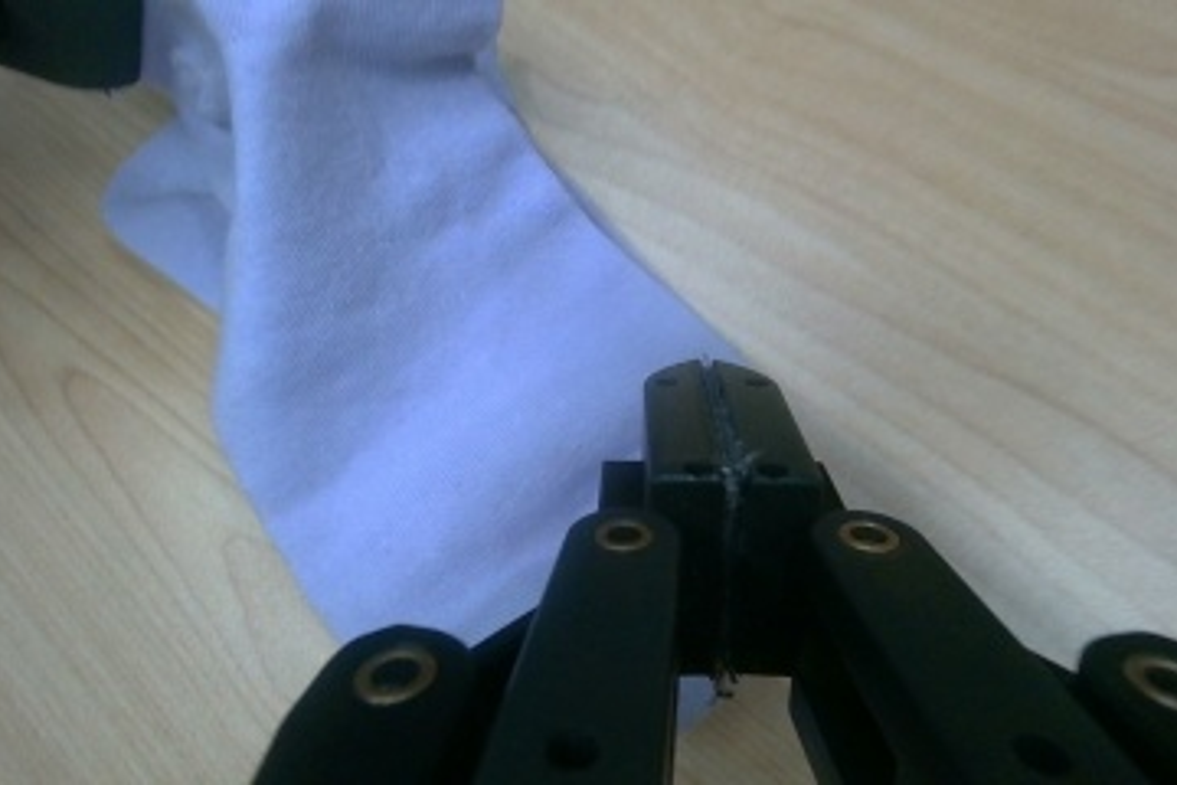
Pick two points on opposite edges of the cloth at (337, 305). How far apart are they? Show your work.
Real size ≈ 8.5 cm
Endpoints: (217, 387), (545, 166)
Size in pixels = √((545 - 217)² + (387 - 166)²) = 396 px
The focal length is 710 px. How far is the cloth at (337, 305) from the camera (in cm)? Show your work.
Distance = focal length · real size / size in pixels = 710 · 8.5 / 396 = 15.2 cm
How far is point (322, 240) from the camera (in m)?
0.148
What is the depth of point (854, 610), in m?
0.062
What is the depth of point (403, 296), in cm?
15.2
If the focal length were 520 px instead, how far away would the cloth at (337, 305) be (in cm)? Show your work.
Distance = focal length · real size / size in pixels = 520 · 8.5 / 396 = 11.2 cm
